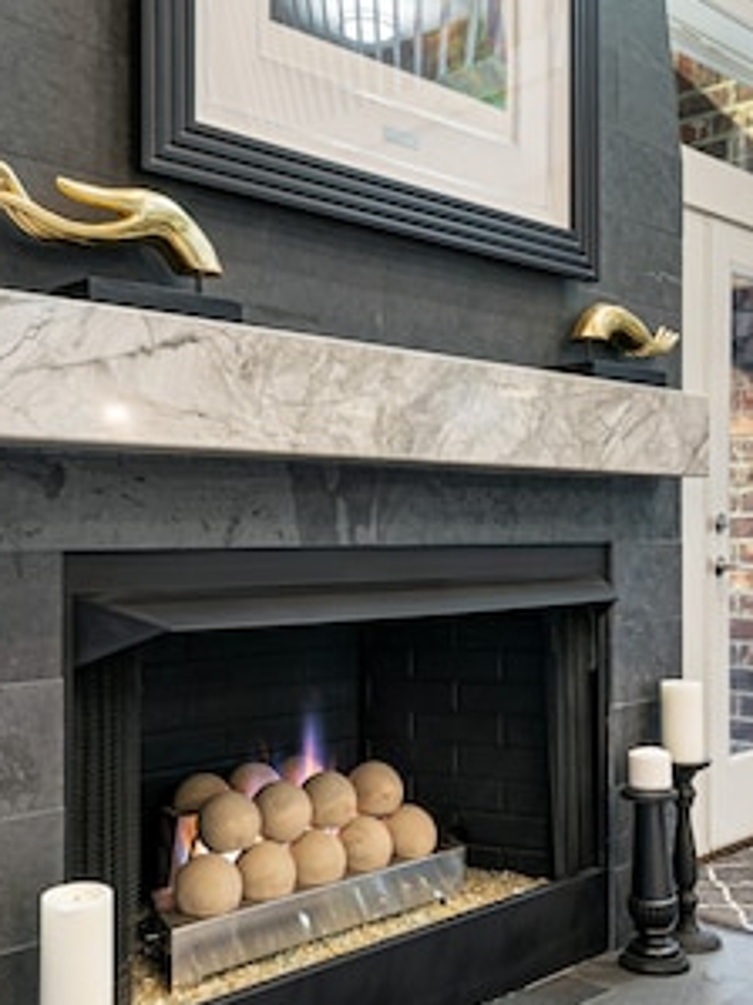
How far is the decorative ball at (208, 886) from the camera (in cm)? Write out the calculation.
Edge pixels: (172, 887), (243, 887)
Real size ≈ 10.8 cm
Size in the image = 243 - 172 = 71 px
Focal length ≈ 1160 px
Depth = focal length * real size / size in the image = 1160 * 10.8 / 71 = 176.5 cm
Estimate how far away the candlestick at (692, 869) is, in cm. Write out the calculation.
Edge pixels: (686, 762), (699, 954)
Real size ≈ 35.4 cm
Size in the image = sqrt((699 - 686)^2 + (954 - 762)^2) = 192 px
Depth = focal length * real size / size in the image = 1160 * 35.4 / 192 = 213.9 cm
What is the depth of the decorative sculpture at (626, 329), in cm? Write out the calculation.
Edge pixels: (578, 317), (677, 347)
Real size ≈ 19.0 cm
Size in the image = sqrt((677 - 578)^2 + (347 - 317)^2) = 103 px
Depth = focal length * real size / size in the image = 1160 * 19.0 / 103 = 214.0 cm
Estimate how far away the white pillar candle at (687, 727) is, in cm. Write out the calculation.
Edge pixels: (680, 678), (685, 766)
Real size ≈ 16.3 cm
Size in the image = sqrt((685 - 680)^2 + (766 - 678)^2) = 88 px
Depth = focal length * real size / size in the image = 1160 * 16.3 / 88 = 214.9 cm
